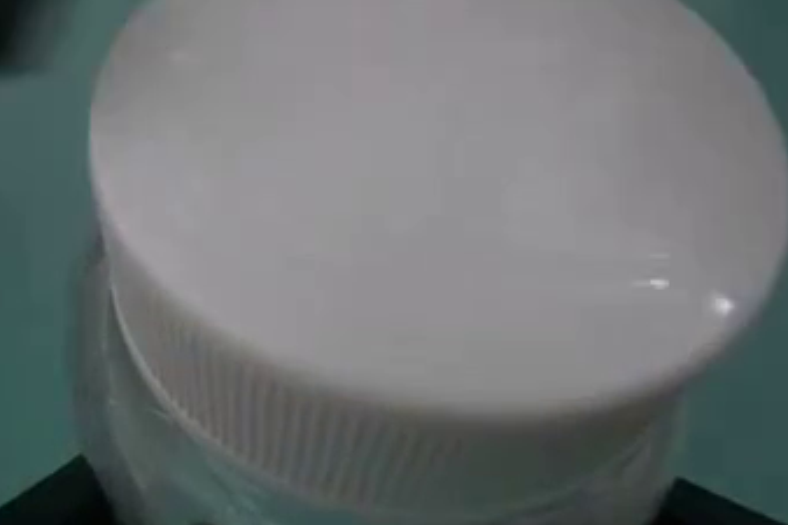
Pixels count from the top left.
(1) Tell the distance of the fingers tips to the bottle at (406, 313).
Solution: Close to 65 mm.
